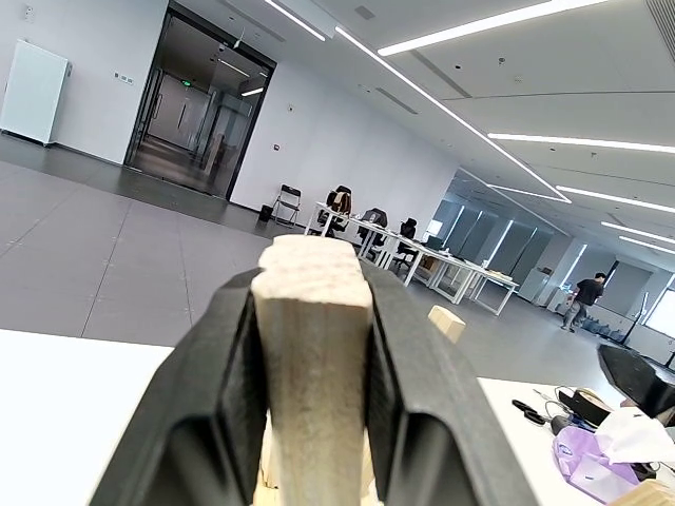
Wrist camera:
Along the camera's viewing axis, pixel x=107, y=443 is 308 millimeters out.
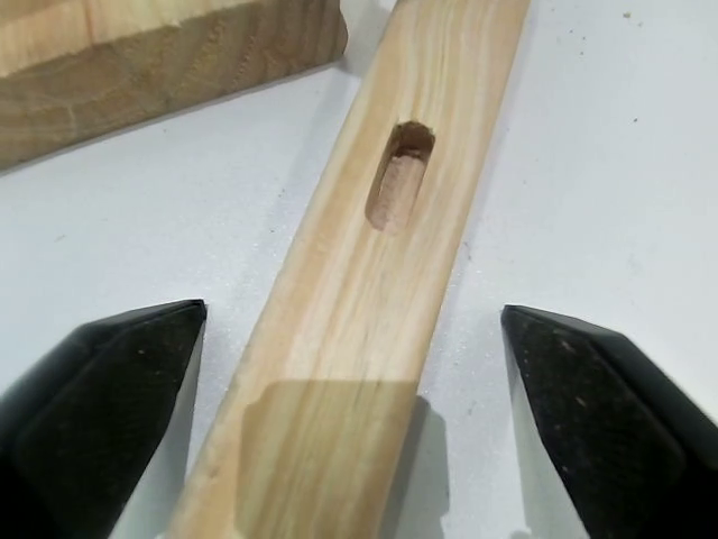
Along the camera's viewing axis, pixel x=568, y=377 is 71 millimeters out.
